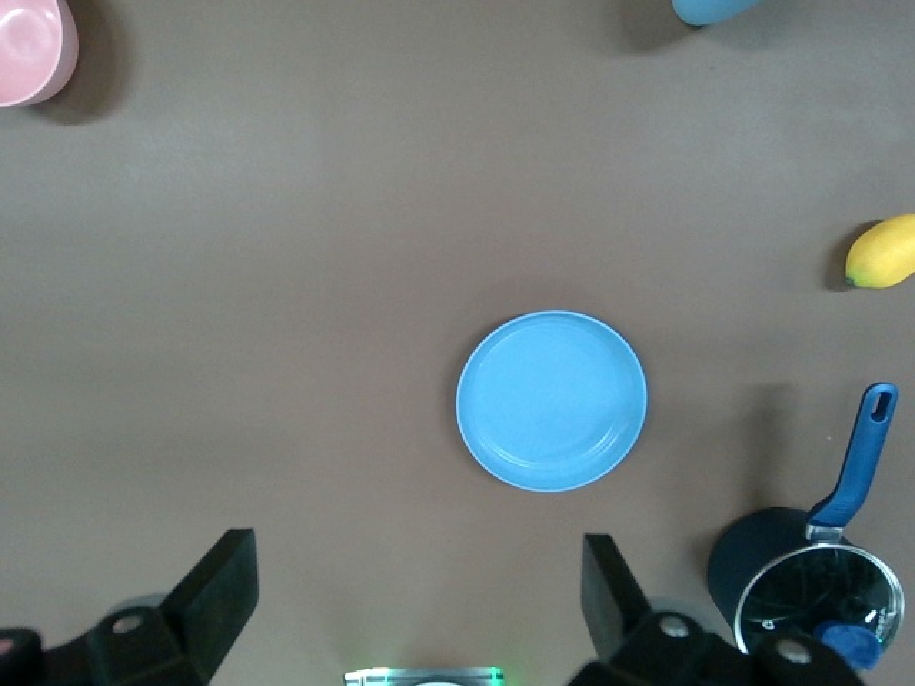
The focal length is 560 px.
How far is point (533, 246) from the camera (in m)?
0.563
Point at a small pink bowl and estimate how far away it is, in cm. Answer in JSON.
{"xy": [39, 46], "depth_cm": 51.9}
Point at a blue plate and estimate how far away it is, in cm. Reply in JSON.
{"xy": [551, 389], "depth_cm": 59.0}
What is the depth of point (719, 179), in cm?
54.9
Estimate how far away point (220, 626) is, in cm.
12.7
